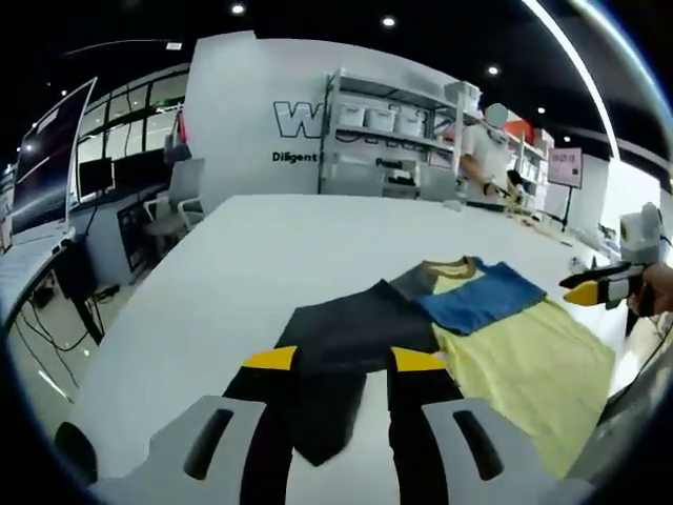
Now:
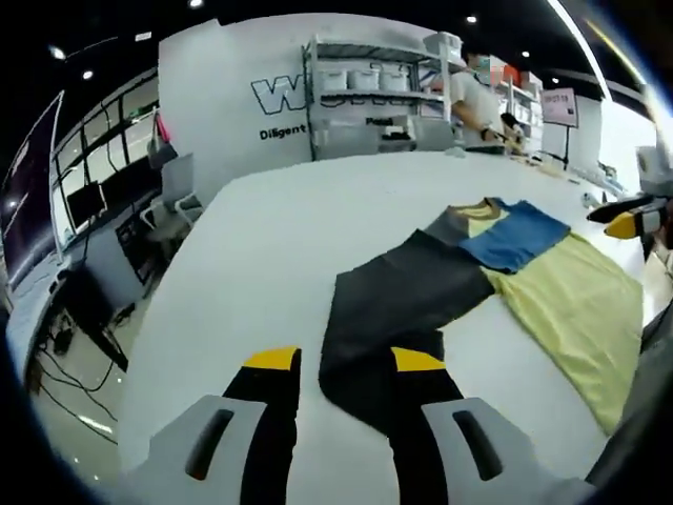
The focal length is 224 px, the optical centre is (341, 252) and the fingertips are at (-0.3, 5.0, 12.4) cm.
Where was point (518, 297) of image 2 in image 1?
[460, 358]
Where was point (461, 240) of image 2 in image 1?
[422, 296]
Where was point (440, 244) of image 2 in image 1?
[399, 297]
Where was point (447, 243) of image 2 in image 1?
[407, 297]
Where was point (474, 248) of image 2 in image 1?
[432, 306]
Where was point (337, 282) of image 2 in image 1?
[294, 314]
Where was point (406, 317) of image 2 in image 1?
[348, 356]
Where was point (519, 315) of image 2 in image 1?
[457, 375]
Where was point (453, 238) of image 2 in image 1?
[415, 293]
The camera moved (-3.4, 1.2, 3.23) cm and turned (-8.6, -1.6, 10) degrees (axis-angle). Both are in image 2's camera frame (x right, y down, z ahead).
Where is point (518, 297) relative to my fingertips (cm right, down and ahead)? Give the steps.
Match in image 1: (460, 358)
Lens distortion: too large to triangulate
Depth ≈ 18.4 cm
Right of the camera ≈ 19.4 cm
Down from the camera ≈ 4.9 cm
Offset = (right, down, depth) - fingertips = (19.4, 4.9, 18.4) - (-0.3, 5.0, 12.4) = (19.7, -0.1, 6.0) cm
If I closed now, would that point be between the fingertips? no
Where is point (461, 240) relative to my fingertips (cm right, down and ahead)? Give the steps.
Match in image 1: (422, 296)
Lens distortion: too large to triangulate
Depth ≈ 29.1 cm
Right of the camera ≈ 17.3 cm
Down from the camera ≈ -1.7 cm
Offset = (right, down, depth) - fingertips = (17.3, -1.7, 29.1) - (-0.3, 5.0, 12.4) = (17.6, -6.7, 16.7) cm
If I closed now, would that point be between the fingertips? no
